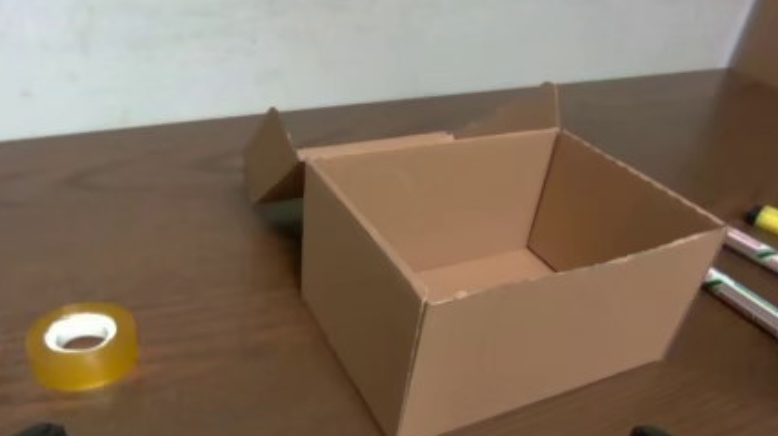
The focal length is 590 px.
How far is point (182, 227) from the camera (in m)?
0.451
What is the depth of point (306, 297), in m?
0.380
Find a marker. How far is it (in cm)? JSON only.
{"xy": [742, 242], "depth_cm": 47.0}
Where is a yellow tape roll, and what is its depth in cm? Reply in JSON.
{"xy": [71, 369], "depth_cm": 30.8}
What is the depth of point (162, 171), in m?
0.525
